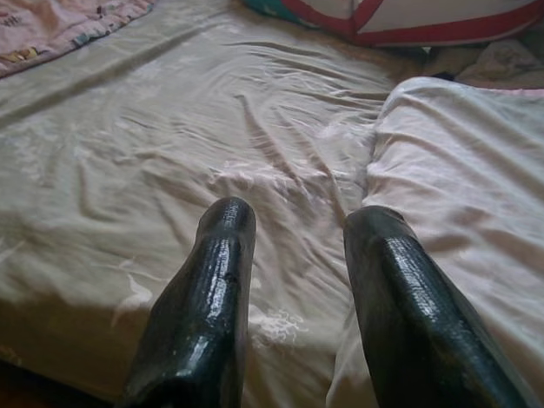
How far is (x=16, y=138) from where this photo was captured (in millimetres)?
582

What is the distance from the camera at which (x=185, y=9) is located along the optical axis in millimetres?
1038

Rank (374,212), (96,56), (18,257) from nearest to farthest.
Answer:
(374,212) → (18,257) → (96,56)

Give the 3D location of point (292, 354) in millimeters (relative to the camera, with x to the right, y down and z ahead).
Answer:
(22, 160, 369)

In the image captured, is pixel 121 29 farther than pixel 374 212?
Yes

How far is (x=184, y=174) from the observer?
0.54m

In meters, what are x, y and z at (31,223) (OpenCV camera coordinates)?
(-0.319, 0.026, 0.460)

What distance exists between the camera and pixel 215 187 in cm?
52.7

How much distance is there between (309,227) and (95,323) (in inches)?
11.51

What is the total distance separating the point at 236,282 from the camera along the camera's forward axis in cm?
6.6

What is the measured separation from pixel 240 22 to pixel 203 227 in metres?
1.06

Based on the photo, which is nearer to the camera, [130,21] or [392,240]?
[392,240]

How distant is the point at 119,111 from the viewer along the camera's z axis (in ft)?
2.17

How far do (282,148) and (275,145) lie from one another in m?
0.01

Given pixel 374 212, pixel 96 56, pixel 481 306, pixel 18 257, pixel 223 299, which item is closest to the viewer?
pixel 223 299

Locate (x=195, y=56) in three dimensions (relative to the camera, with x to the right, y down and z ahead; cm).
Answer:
(-18.6, -36.1, 84.7)

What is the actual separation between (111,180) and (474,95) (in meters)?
0.61

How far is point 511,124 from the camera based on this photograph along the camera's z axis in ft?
1.67

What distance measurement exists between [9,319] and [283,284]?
333 mm

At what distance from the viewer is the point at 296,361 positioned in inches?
14.44

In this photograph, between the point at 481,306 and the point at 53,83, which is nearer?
the point at 481,306

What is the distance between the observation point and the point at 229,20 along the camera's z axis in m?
1.01

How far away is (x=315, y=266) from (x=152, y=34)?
783mm
